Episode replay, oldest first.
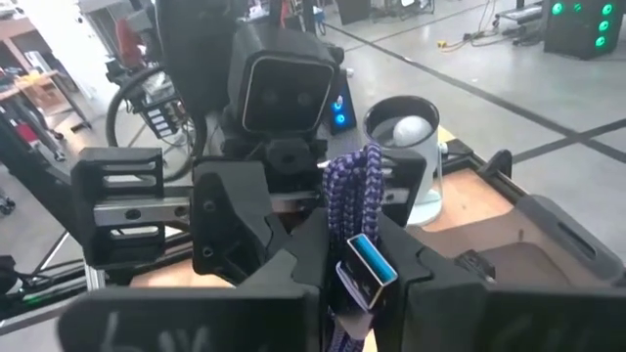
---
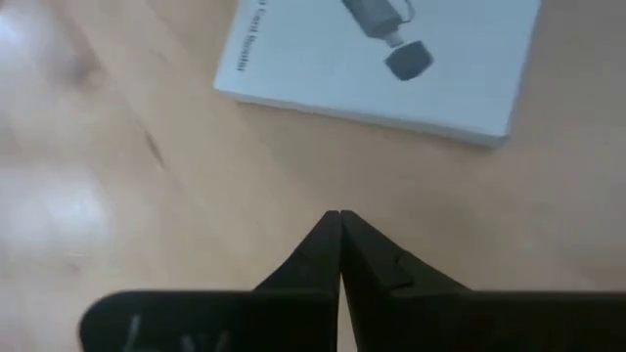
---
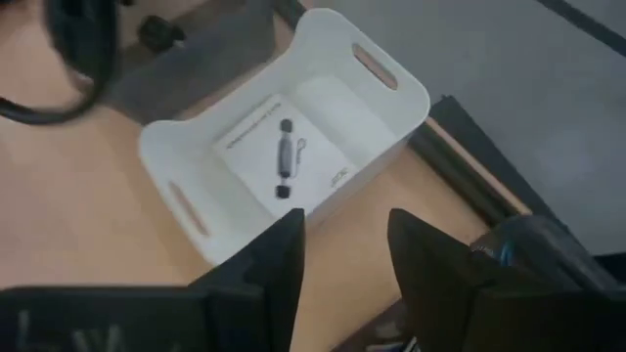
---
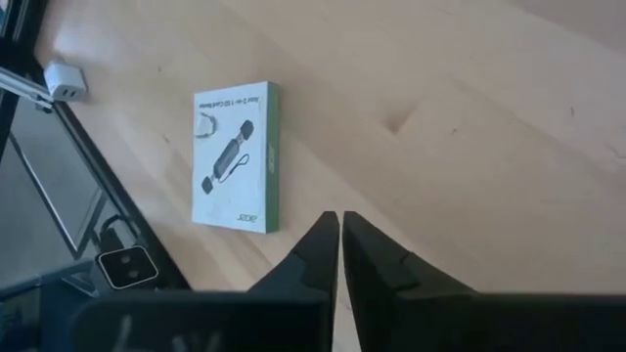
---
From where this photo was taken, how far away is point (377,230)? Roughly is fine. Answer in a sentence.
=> The estimated depth of point (377,230) from the camera is 0.1 m.
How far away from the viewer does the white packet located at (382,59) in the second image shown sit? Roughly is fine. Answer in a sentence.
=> The white packet located at (382,59) in the second image shown appears at a camera distance of 0.1 m.
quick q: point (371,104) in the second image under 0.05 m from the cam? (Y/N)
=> N
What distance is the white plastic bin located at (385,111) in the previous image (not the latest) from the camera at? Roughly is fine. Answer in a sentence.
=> The estimated depth of the white plastic bin located at (385,111) in the previous image (not the latest) from the camera is 0.3 m.
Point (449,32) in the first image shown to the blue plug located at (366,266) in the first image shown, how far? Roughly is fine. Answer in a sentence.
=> The direct distance between point (449,32) in the first image shown and the blue plug located at (366,266) in the first image shown works out to 5.0 m.
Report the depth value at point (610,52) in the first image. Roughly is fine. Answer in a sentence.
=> The depth at point (610,52) in the first image is 2.7 m.
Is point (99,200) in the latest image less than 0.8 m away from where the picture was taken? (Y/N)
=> Y
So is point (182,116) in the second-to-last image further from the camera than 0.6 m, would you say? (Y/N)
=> N
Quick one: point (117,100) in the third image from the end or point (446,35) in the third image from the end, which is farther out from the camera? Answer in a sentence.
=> Depth comparison of point (446,35) in the third image from the end and point (117,100) in the third image from the end: the farther is point (117,100) in the third image from the end.
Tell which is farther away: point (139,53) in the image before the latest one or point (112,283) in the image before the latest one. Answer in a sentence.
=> Between point (139,53) in the image before the latest one and point (112,283) in the image before the latest one, the object deeper in the scene is point (139,53) in the image before the latest one.
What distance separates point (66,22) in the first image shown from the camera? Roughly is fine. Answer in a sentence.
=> Looking through the camera, point (66,22) in the first image shown is about 4.2 m away.
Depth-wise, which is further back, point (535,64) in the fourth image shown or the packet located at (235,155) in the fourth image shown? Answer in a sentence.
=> Checking point (535,64) in the fourth image shown against the packet located at (235,155) in the fourth image shown, the farther from the camera turns out to be the packet located at (235,155) in the fourth image shown.
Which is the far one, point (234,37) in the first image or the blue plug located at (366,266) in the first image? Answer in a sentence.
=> Given point (234,37) in the first image and the blue plug located at (366,266) in the first image, the farther one from the lens is point (234,37) in the first image.
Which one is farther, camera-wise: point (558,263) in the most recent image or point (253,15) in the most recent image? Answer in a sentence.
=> Of point (558,263) in the most recent image and point (253,15) in the most recent image, the more distant from the viewpoint is point (253,15) in the most recent image.
